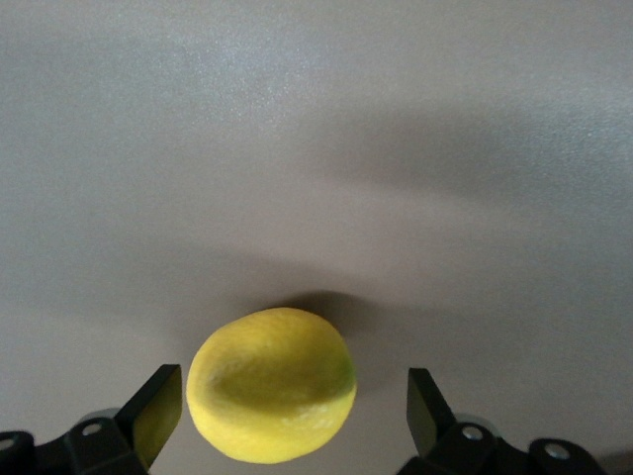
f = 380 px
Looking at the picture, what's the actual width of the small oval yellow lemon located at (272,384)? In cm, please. about 7 cm
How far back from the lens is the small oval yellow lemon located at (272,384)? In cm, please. about 15 cm
